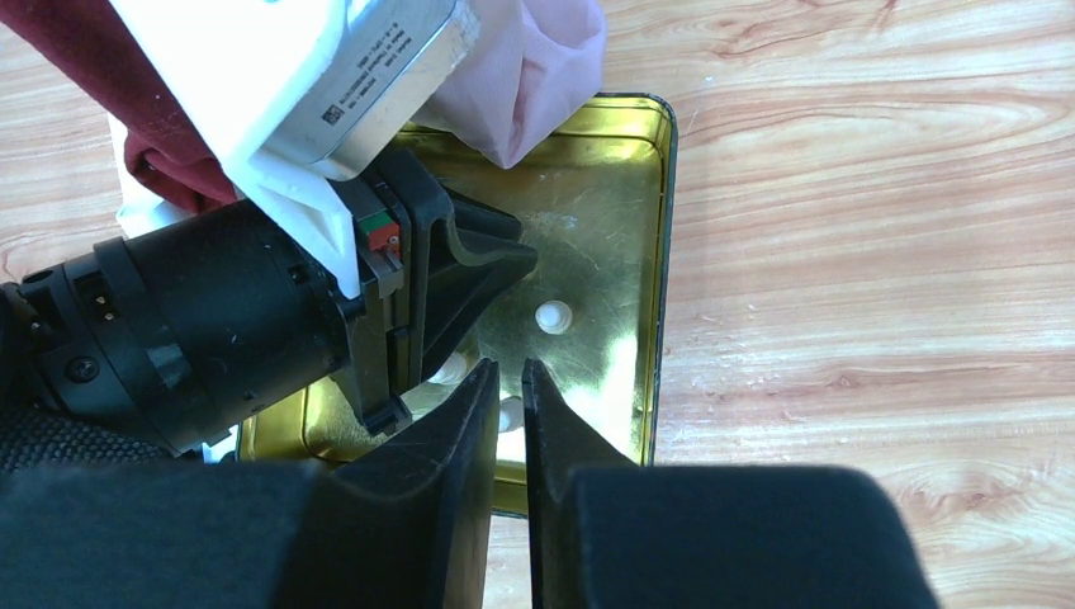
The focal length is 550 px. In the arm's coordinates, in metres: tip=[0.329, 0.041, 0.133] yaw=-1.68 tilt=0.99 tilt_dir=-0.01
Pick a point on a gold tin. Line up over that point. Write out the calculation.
Gold tin: at (587, 189)
Going straight down, the gripper lands at: (555, 370)
Offset right in the image ≈ 0.016 m
Offset up in the image ≈ 0.086 m
Image right, in the arm's axes = (cos(yaw), sin(yaw)) = (cos(-1.68), sin(-1.68)) = (-0.109, -0.994)
Image up, in the arm's axes = (-sin(yaw), cos(yaw)) = (0.994, -0.109)
Move = offset right × image right + offset up × image up = 0.016 × (-0.109, -0.994) + 0.086 × (0.994, -0.109) = (0.084, -0.025) m
Goal = tip + move = (0.329, 0.041) + (0.084, -0.025) = (0.413, 0.016) m
Length of the move = √(0.084² + (-0.025)²) = 0.088 m
Lined up to begin with (within 0.02 m)? 0.088 ≥ 0.02, so no
